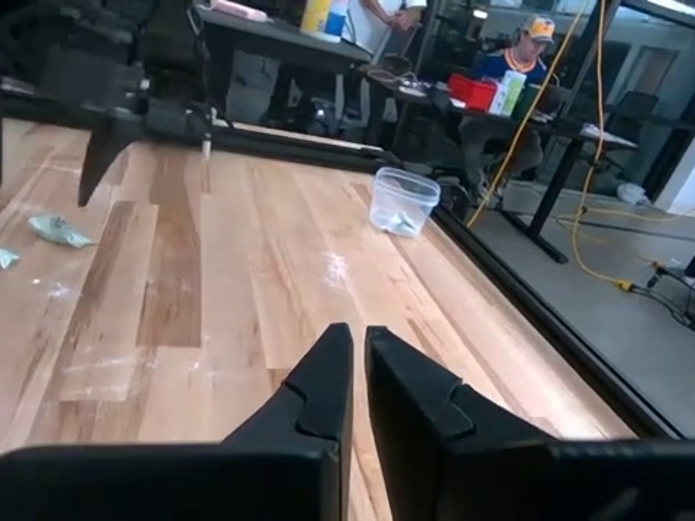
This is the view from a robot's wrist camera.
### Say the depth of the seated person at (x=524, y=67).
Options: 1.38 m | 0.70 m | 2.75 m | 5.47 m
2.75 m

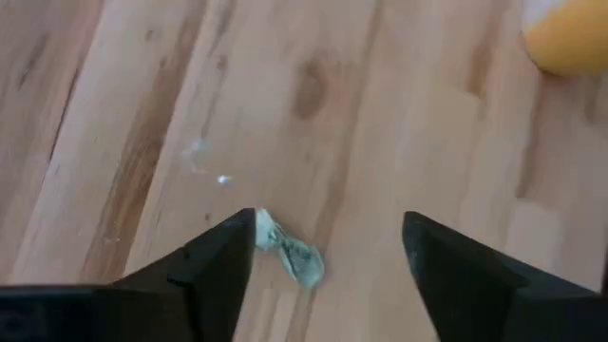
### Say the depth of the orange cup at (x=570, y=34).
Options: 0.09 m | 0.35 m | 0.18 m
0.18 m

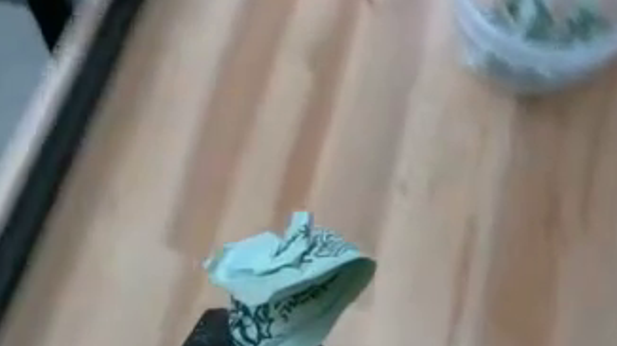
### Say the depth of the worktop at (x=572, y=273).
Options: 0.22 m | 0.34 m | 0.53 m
0.34 m

